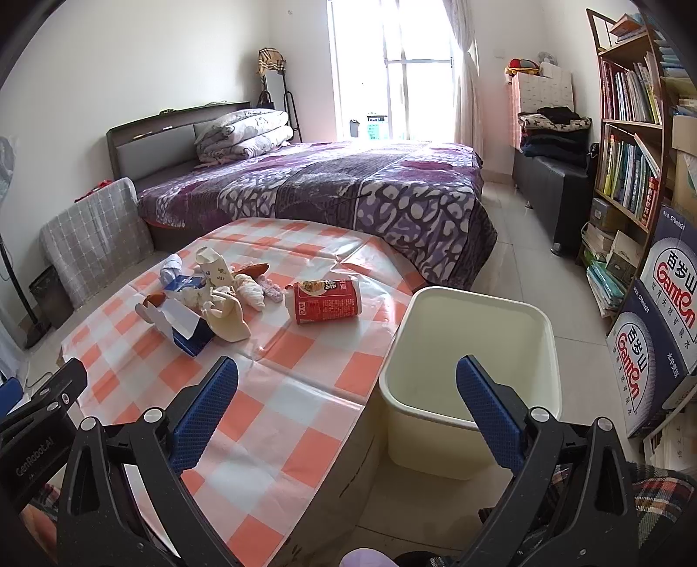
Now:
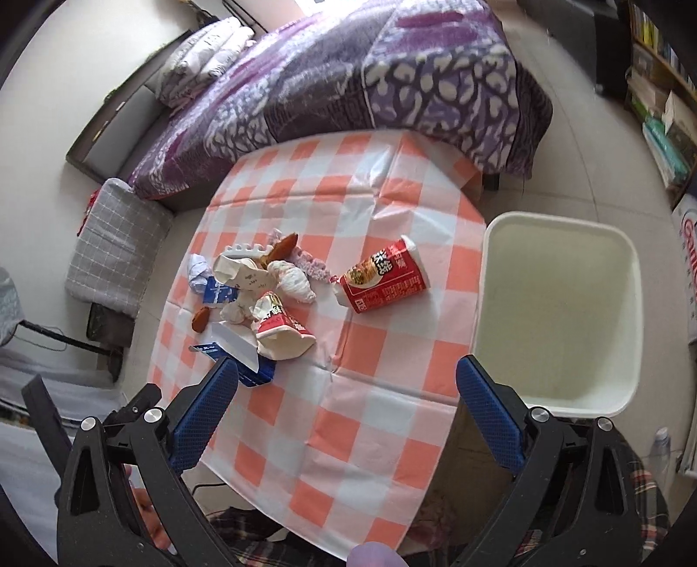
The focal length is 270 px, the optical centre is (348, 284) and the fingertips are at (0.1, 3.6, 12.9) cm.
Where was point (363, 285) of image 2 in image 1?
[310, 292]
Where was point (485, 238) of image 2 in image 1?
[412, 297]
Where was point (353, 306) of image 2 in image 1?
[296, 309]
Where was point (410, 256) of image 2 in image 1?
[352, 284]
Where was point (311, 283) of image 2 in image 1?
[264, 298]
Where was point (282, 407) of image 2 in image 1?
[192, 381]
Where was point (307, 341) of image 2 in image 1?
[244, 332]
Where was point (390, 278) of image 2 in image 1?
[332, 294]
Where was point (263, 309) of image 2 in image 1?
[221, 293]
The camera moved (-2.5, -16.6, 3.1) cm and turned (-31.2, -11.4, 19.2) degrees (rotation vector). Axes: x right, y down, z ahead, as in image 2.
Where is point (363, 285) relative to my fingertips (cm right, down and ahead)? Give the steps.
In image 1: (310, 292)
Lens distortion: small
Corrected for the turn = (310, 292) rotated by (31.2, 11.4, -19.2) degrees = (341, 139)
Parallax in y = 139 - 285 = -146 px
Pixels from centre = 139 - 284 = -145 px
Depth = (focal length * move down - pixels from centre * move ahead) / parallax = (270 * (-16.6) - (-145) * 3.1) / (-146) = (-4482 - (-449.5)) / (-146) = -4032.5 / (-146) = 27.6 cm
Right of the camera = (x - centre x) * depth / focal length = (363 - 348) * 27.6 / 270 = 1.5 cm
Down from the camera = (y - centre y) * depth / focal length = (285 - 284) * 27.6 / 270 = 0.1 cm
Offset = (right, down, depth) - fingertips = (1.5, 0.1, 27.6) - (0.1, 3.6, 12.9) = (1.4, -3.5, 14.7) cm
Between the fingers? no
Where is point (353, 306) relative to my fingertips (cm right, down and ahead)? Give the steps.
In image 1: (296, 309)
Lens distortion: small
Corrected for the turn = (296, 309) rotated by (31.2, 11.4, -19.2) degrees = (334, 165)
Parallax in y = 165 - 306 = -141 px
Pixels from centre = 165 - 284 = -119 px
Depth = (focal length * move down - pixels from centre * move ahead) / parallax = (270 * (-16.6) - (-119) * 3.1) / (-141) = (-4482 - (-368.9)) / (-141) = -4113.1 / (-141) = 29.2 cm
Right of the camera = (x - centre x) * depth / focal length = (353 - 348) * 29.2 / 270 = 0.5 cm
Down from the camera = (y - centre y) * depth / focal length = (306 - 284) * 29.2 / 270 = 2.4 cm
Offset = (right, down, depth) - fingertips = (0.5, 2.4, 29.2) - (0.1, 3.6, 12.9) = (0.4, -1.2, 16.3) cm
Between the fingers? no
